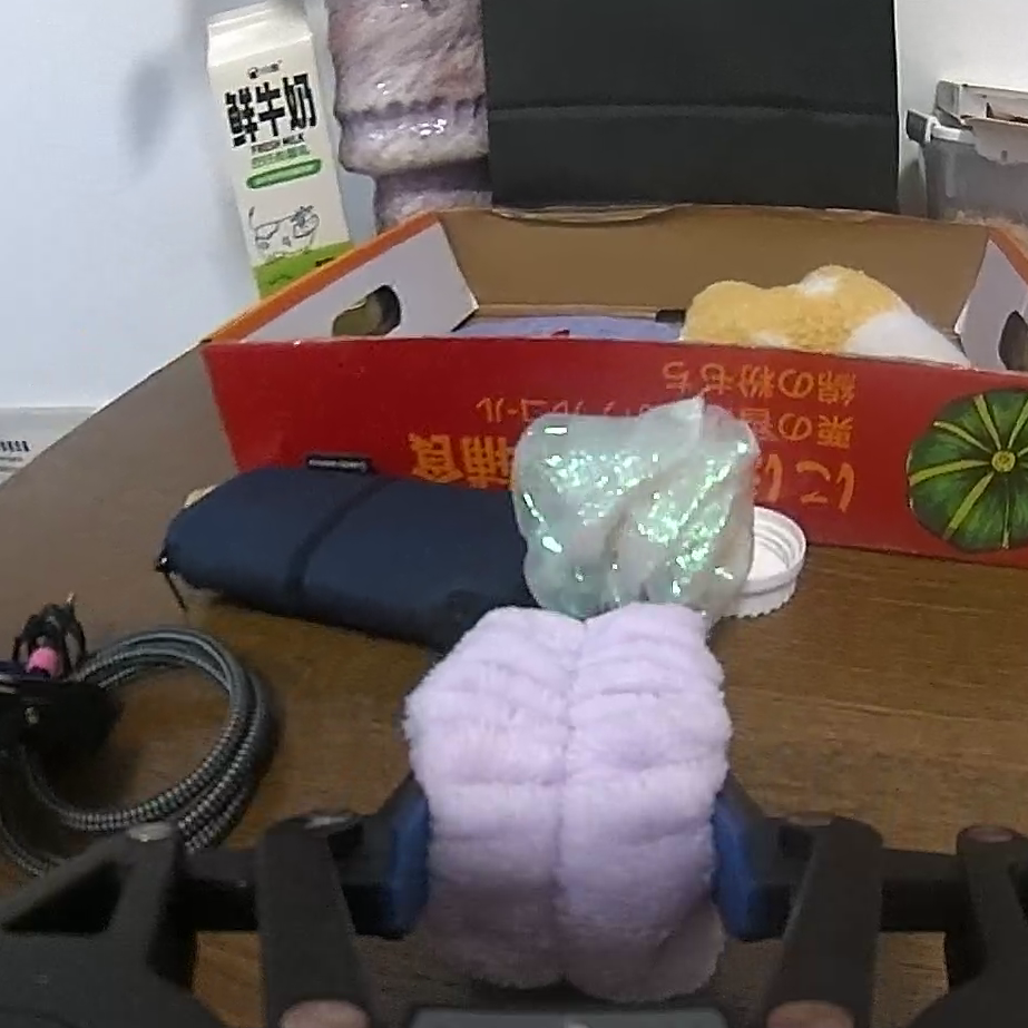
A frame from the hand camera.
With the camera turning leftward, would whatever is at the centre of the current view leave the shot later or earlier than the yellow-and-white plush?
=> Later.
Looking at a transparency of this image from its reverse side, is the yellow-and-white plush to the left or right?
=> Left.
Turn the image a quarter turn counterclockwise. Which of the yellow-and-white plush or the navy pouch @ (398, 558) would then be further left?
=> The yellow-and-white plush.
